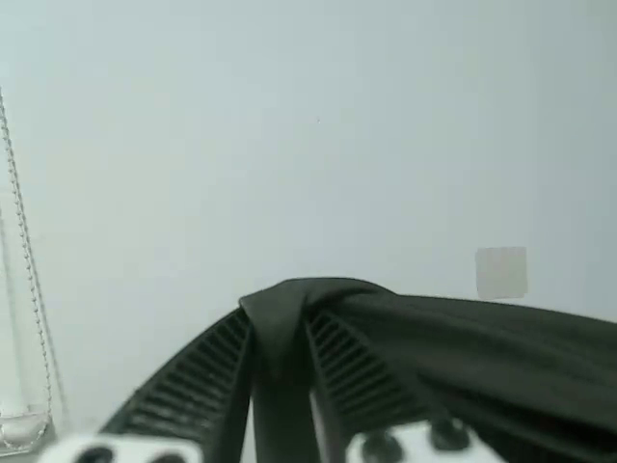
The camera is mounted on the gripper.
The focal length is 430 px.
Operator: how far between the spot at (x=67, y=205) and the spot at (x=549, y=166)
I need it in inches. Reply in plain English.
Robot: Between the spot at (x=67, y=205) and the spot at (x=549, y=166), the distance is 22.4 in.
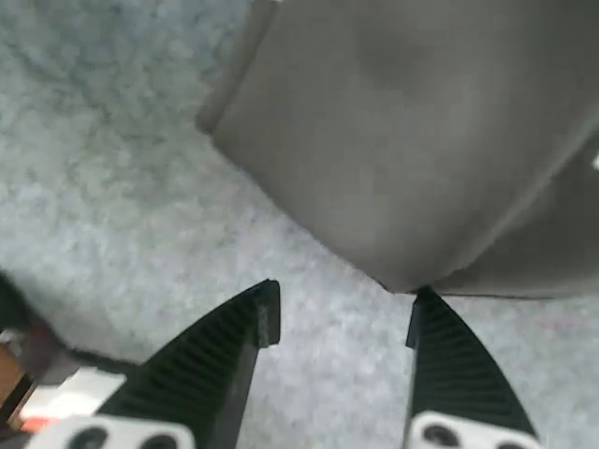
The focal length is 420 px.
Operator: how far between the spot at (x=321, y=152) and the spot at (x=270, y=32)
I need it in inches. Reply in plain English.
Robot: Between the spot at (x=321, y=152) and the spot at (x=270, y=32), the distance is 1.4 in.
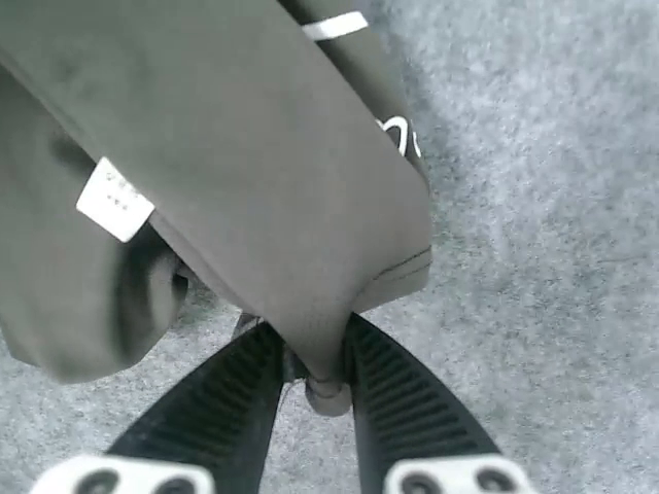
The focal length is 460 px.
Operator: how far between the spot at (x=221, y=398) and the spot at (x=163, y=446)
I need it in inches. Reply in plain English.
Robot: Between the spot at (x=221, y=398) and the spot at (x=163, y=446), the distance is 0.7 in.
